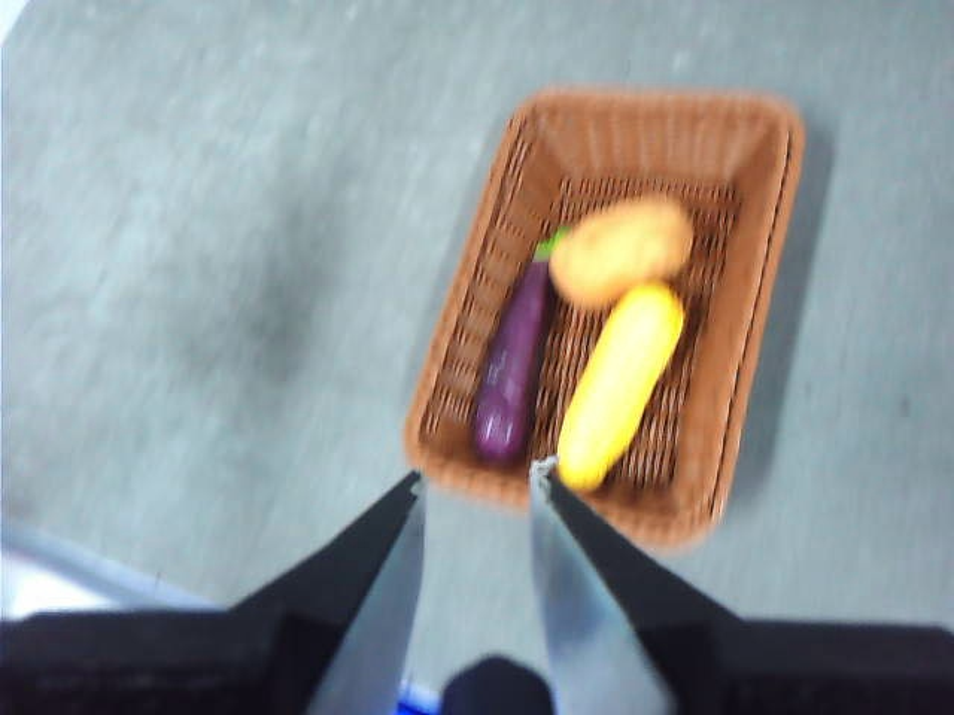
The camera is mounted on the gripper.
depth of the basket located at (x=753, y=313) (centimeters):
38.7
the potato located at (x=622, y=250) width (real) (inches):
2.2
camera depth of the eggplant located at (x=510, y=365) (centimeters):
42.5
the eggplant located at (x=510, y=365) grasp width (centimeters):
3.5
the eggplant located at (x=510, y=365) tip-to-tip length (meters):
0.145
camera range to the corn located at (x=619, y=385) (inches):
15.9
